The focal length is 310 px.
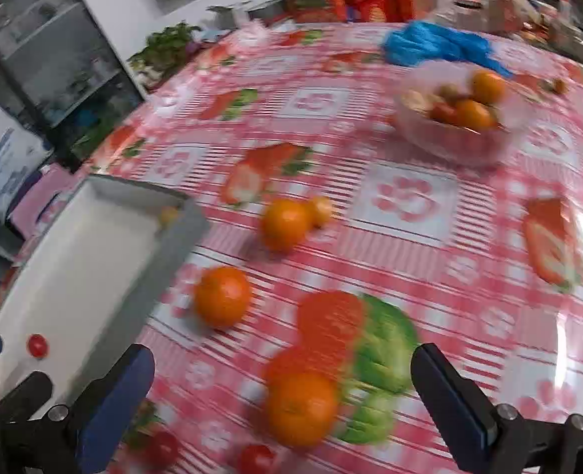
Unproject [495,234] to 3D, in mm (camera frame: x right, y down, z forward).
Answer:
(137, -4, 173)

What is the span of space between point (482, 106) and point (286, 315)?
0.222 metres

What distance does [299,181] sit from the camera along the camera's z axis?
0.248 m

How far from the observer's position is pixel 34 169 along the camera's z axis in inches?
31.27

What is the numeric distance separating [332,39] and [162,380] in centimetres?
53.7

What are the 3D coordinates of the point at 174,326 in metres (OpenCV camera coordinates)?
(-0.082, 0.062, 0.197)

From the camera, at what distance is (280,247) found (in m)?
0.197

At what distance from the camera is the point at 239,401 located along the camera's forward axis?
6.12 inches

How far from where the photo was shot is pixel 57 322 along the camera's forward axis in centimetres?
22.8

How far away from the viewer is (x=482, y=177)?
0.203m

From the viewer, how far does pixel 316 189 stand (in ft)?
0.782

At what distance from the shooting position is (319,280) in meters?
0.190

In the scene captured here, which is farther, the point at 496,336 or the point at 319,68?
the point at 319,68

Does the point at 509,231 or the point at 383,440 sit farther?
the point at 509,231

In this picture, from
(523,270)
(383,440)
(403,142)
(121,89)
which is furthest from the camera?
(121,89)

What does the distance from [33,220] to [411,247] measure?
1180 millimetres

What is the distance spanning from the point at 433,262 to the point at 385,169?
3.55 inches

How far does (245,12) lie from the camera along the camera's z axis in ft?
5.179

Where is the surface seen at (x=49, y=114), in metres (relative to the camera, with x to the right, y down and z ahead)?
(-1.077, -0.585, 0.981)

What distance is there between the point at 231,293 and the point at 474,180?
0.193m

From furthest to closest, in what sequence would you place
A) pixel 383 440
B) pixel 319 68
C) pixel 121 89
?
pixel 121 89 > pixel 319 68 > pixel 383 440

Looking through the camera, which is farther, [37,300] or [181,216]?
[37,300]

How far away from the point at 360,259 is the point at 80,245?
300 millimetres
